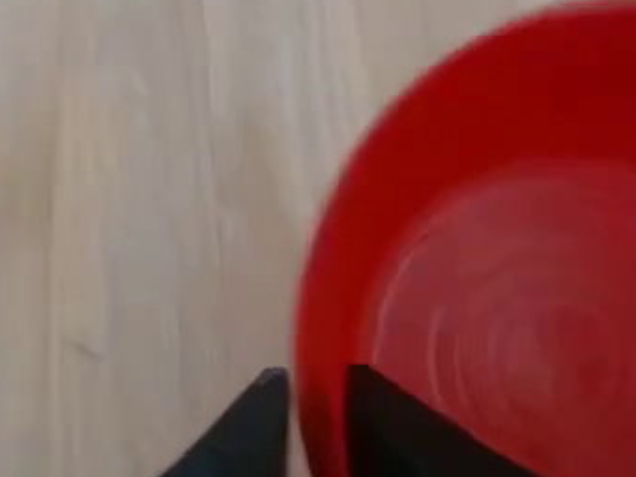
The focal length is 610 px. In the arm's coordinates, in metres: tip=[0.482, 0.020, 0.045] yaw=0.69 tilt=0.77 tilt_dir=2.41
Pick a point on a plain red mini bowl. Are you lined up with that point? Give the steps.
Plain red mini bowl: pixel (558, 264)
Where the gripper would land if it went straight down: (310, 389)
Offset right in the image ≈ 0.051 m
Offset up in the image ≈ 0.028 m
Image right, in the arm's axes = (cos(yaw), sin(yaw)) = (cos(0.69), sin(0.69)) = (0.771, 0.637)
Image up, in the arm's axes = (-sin(yaw), cos(yaw)) = (-0.637, 0.771)
Move = offset right × image right + offset up × image up = 0.051 × (0.771, 0.637) + 0.028 × (-0.637, 0.771) = (0.021, 0.054) m
New position = tip + move = (0.482, 0.020) + (0.021, 0.054) = (0.503, 0.074) m
Distance to move = √(0.021² + 0.054²) = 0.058 m
Lined up (within 0.02 m)? 0.058 ≥ 0.02, so no
